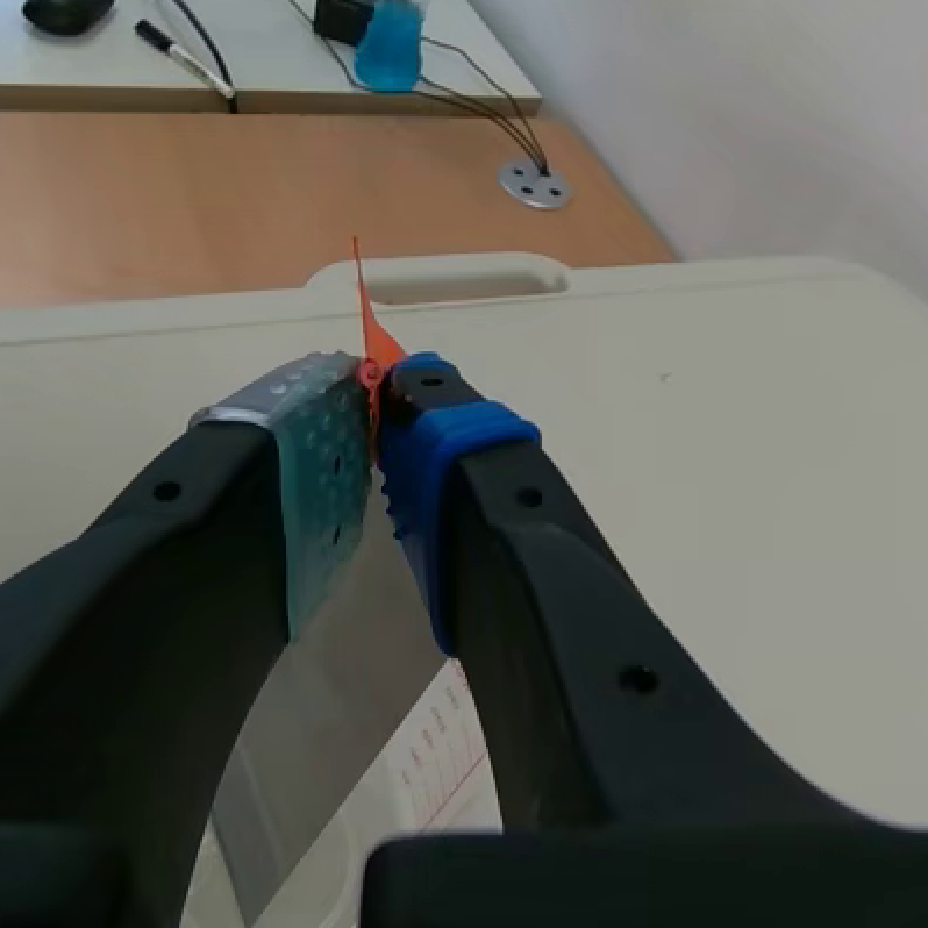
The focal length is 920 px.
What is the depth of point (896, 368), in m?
0.460
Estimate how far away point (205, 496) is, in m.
0.088
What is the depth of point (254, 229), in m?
0.755
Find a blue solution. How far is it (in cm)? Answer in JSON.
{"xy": [389, 54], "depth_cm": 90.7}
